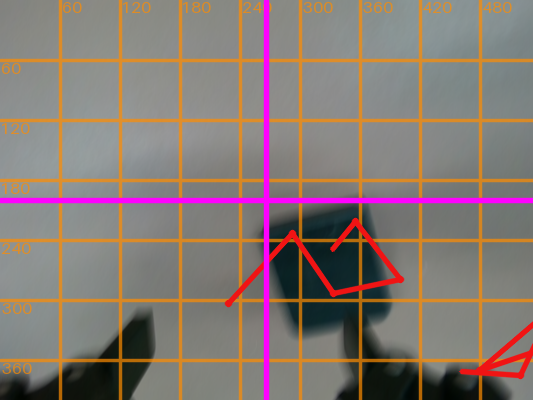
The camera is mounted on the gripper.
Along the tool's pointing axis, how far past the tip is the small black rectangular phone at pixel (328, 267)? Approximately 5.1 centimetres.
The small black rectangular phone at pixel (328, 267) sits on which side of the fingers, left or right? Right.
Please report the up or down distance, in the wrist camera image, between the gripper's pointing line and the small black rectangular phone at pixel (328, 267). 1.0 centimetres up.
